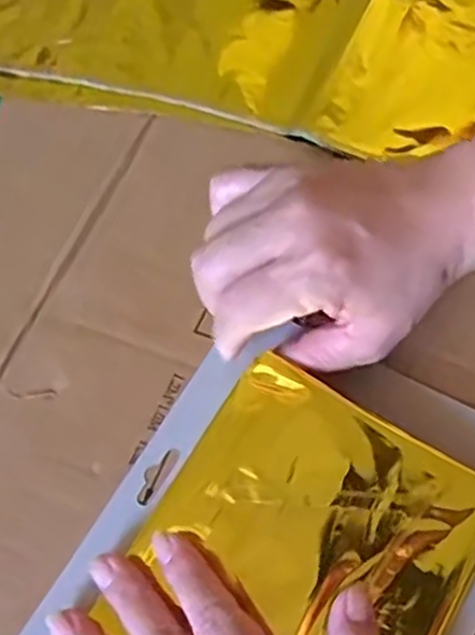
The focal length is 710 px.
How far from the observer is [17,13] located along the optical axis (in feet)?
1.577

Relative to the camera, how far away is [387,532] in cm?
28.6

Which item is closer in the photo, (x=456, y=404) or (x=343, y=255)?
(x=343, y=255)

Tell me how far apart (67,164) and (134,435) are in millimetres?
163

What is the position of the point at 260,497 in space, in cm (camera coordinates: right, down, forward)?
(0.9, 7.5, 28.9)

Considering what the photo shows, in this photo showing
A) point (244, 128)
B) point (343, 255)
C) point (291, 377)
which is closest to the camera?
point (343, 255)

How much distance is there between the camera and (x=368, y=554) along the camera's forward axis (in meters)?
0.284

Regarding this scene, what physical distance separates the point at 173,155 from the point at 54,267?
8.8cm

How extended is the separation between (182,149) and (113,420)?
15.6cm

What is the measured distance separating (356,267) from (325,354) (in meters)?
0.046

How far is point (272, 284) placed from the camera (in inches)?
11.18

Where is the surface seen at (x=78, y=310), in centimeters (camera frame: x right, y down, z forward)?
(-7.5, -0.1, 36.7)

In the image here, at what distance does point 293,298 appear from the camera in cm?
28.3

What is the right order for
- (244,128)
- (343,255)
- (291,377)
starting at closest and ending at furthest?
1. (343,255)
2. (291,377)
3. (244,128)

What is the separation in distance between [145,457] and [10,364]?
0.271 ft

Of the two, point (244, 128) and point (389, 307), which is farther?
point (244, 128)

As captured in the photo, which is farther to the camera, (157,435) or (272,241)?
(157,435)

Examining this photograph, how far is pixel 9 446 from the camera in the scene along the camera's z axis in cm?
33.3

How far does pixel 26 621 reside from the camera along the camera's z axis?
0.968ft

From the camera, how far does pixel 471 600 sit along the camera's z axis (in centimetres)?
27.3

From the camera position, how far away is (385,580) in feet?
0.911

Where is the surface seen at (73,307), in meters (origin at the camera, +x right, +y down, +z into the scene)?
(-0.078, -0.003, 0.368)

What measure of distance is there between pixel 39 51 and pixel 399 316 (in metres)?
0.284
